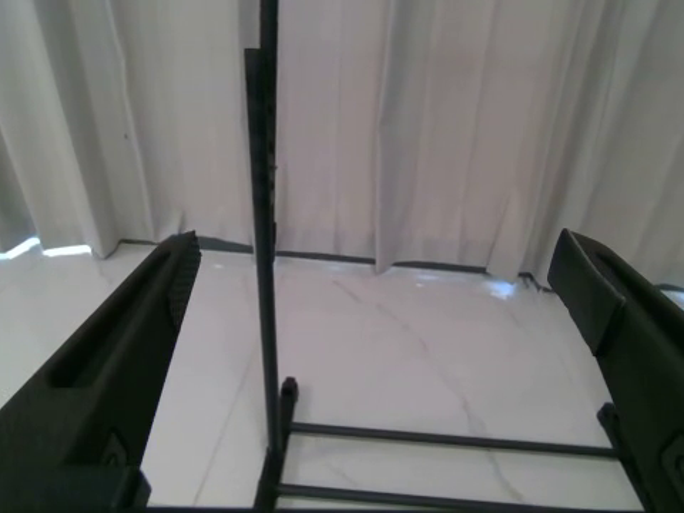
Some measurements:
- Which is further into the scene, the spot at pixel (204, 355) or the spot at pixel (215, 193)?
- The spot at pixel (215, 193) is farther.
- 2 m: is the spot at pixel (405, 177) farther than that from the camera? (yes/no)
- no
- Tell me the distance between the spot at pixel (405, 177) and the spot at pixel (242, 171). (in meters)
- Best guess: 0.50 m.
- Camera-to-spot at pixel (77, 106) range (meters)?
- About 1.36 m from the camera.
- What is the distance between the camera and the spot at pixel (140, 114) (meters)?
- I'd estimate 1.42 m.
